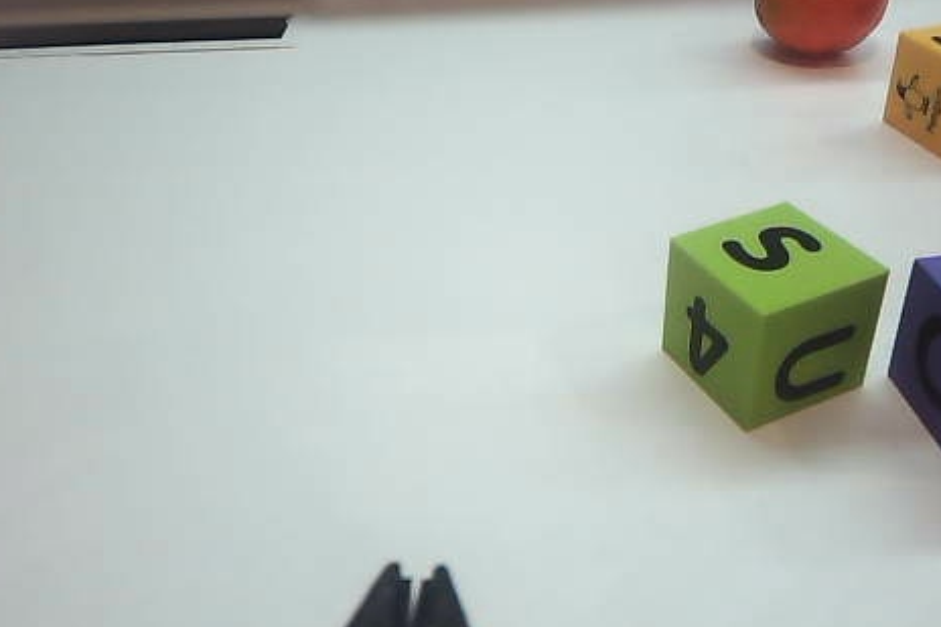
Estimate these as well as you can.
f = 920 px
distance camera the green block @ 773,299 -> 0.286 m
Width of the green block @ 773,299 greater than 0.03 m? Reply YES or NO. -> YES
